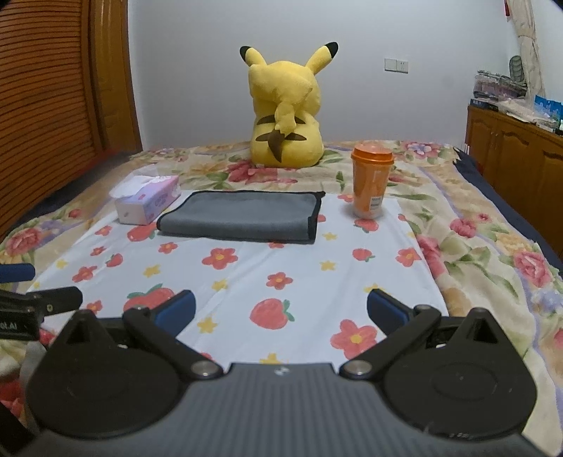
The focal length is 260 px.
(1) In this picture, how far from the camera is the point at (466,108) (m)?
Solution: That's 1.41 m.
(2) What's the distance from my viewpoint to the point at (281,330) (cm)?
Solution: Its depth is about 29 cm.
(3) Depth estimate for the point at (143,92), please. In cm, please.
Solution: The point at (143,92) sits about 166 cm away.
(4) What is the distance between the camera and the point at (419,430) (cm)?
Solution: I'd estimate 3 cm.
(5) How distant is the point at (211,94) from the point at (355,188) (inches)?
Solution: Just about 63 in.
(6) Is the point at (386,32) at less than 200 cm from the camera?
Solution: yes
